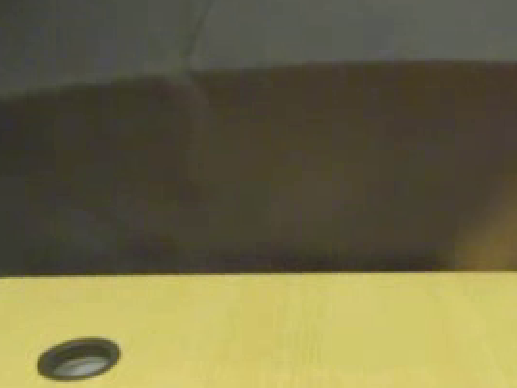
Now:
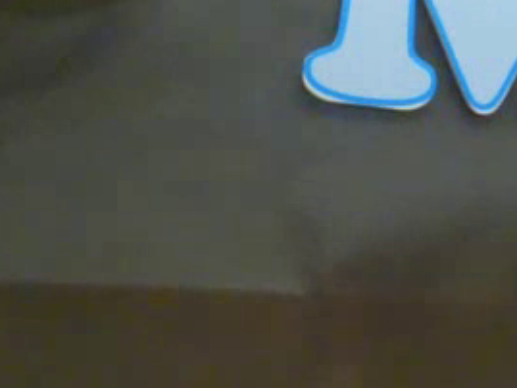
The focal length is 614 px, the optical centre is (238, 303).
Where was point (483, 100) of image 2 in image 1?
out of view
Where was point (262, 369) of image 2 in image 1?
out of view
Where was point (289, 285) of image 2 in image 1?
out of view
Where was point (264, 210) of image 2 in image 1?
out of view
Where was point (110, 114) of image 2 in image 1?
out of view
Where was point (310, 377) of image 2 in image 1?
out of view
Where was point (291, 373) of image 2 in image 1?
out of view
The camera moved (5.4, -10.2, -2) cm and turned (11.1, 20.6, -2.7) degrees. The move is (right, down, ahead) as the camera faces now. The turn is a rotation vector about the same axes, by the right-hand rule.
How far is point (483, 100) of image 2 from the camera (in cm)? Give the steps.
Same point in image 1: out of view, so can't triangulate
Estimated depth ≈ 53.5 cm
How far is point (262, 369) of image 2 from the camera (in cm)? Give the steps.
Same point in image 1: out of view, so can't triangulate
Estimated depth ≈ 56.2 cm
